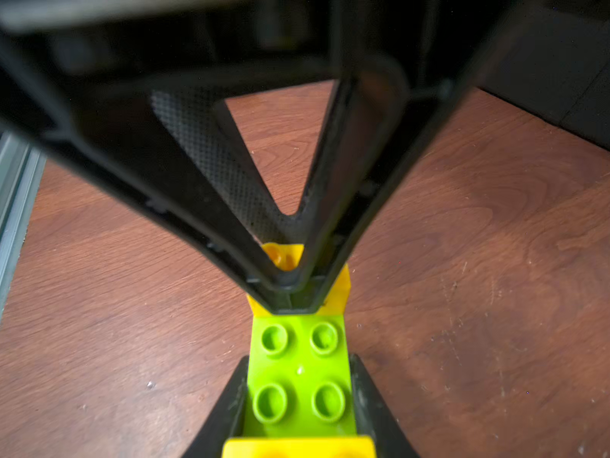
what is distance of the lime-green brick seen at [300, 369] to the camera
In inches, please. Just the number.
3.2

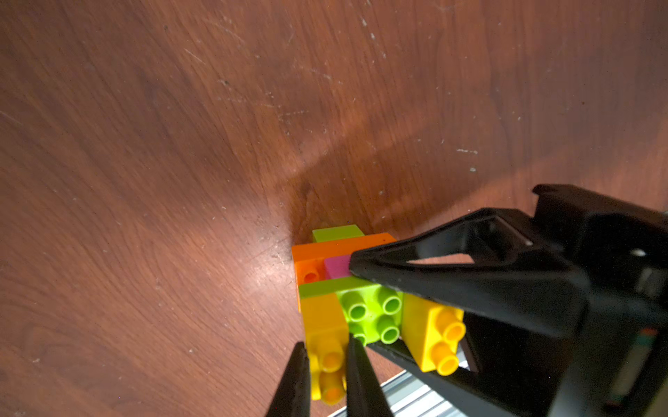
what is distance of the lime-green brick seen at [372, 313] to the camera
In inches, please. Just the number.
4.5

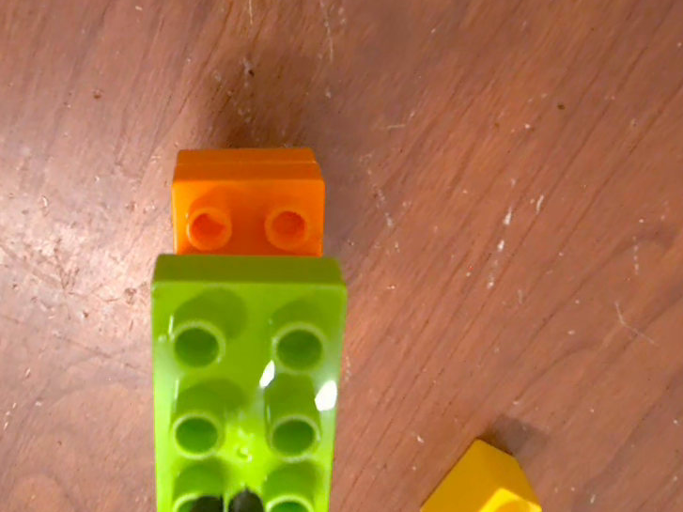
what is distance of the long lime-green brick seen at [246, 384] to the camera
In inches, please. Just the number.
4.5

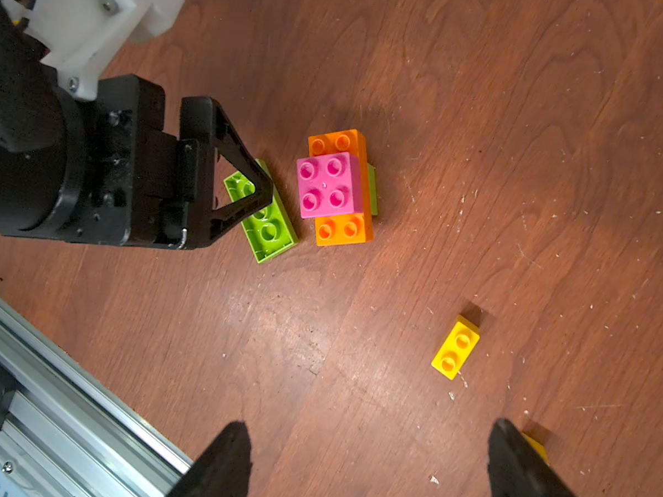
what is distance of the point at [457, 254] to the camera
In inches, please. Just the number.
9.3

